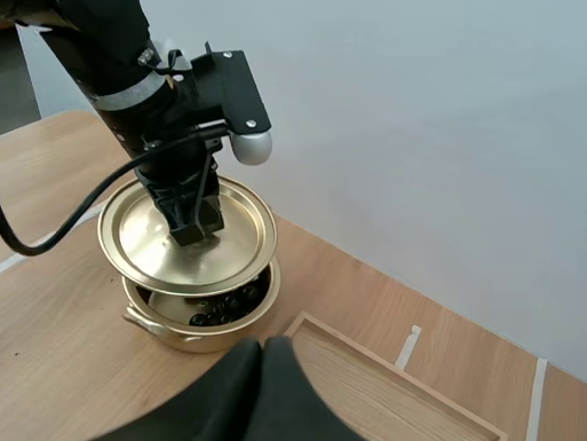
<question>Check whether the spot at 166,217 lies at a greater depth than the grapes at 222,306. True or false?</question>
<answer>False</answer>
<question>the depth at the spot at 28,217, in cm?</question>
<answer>58.4 cm</answer>
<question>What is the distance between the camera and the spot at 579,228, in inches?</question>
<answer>17.8 in</answer>
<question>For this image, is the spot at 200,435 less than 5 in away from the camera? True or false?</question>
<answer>True</answer>
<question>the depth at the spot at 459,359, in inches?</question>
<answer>21.1 in</answer>
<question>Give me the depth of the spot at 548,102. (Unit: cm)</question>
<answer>40.9 cm</answer>
